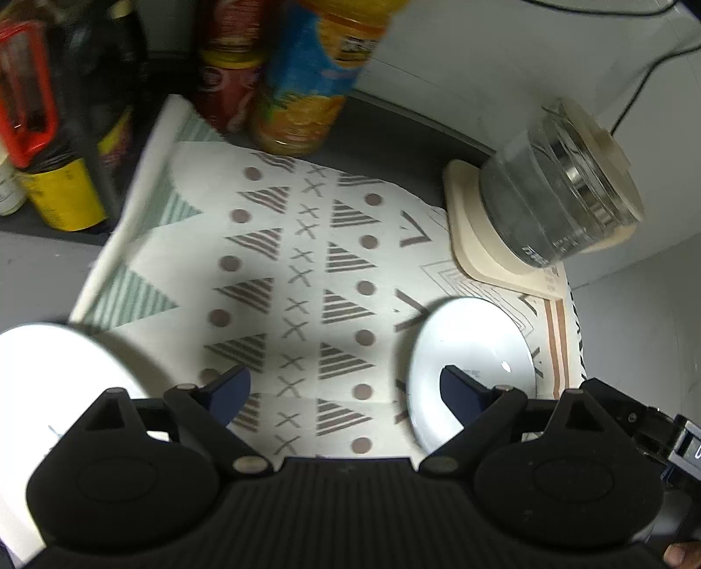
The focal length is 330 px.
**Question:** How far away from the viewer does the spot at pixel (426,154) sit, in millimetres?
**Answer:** 363

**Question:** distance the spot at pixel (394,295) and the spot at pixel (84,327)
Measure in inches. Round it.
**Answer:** 10

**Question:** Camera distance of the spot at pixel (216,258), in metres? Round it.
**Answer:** 0.25

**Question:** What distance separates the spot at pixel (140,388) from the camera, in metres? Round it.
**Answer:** 0.17

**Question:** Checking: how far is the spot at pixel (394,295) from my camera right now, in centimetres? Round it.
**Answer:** 29

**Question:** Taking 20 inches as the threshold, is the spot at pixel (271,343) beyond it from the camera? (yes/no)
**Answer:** No.

